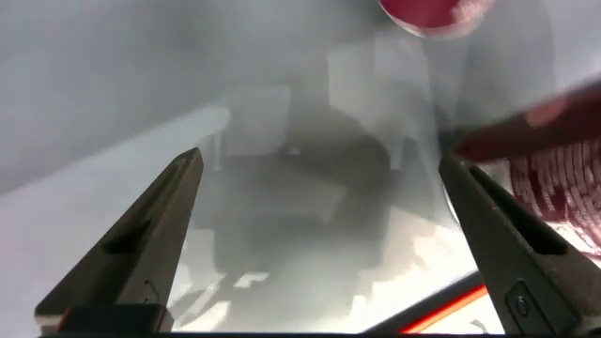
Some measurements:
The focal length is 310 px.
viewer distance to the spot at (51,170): 15.0 cm
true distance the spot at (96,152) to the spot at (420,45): 17.7 cm
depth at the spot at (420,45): 16.3 cm
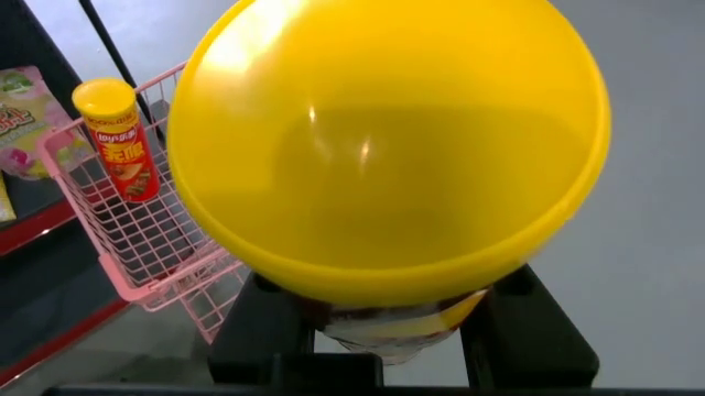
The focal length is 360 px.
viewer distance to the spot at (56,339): 94.0 cm
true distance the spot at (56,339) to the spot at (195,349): 33.9 cm
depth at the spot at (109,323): 104.7 cm
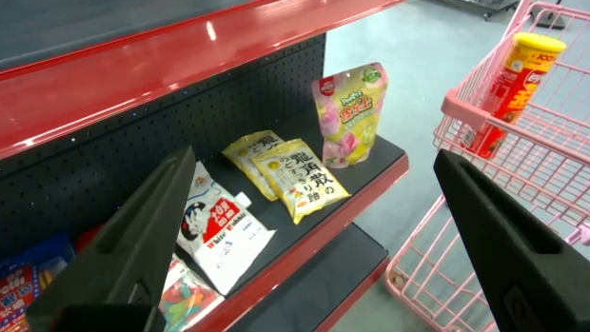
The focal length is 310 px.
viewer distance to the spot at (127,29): 19.9 cm
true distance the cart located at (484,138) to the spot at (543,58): 14.2 cm
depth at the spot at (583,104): 191.5 cm
